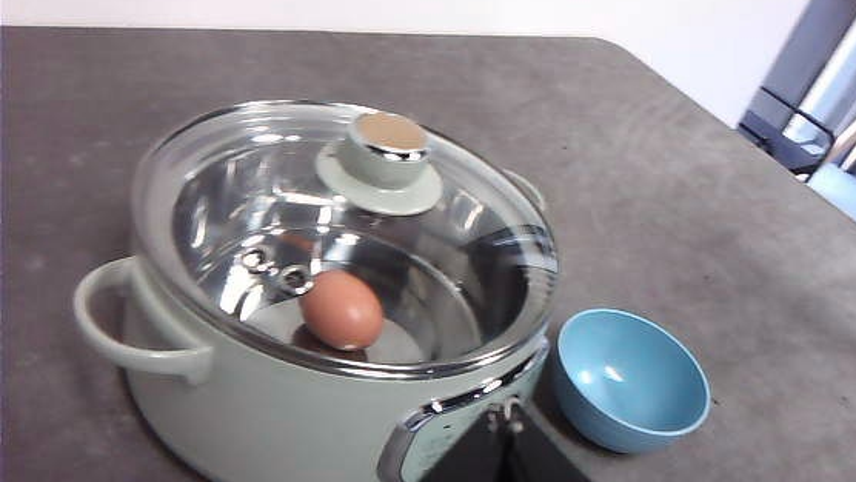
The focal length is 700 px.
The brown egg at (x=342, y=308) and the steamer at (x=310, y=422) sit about 101 millimeters from each other.
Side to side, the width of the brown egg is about 50 millimeters.
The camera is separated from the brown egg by 420 millimeters.
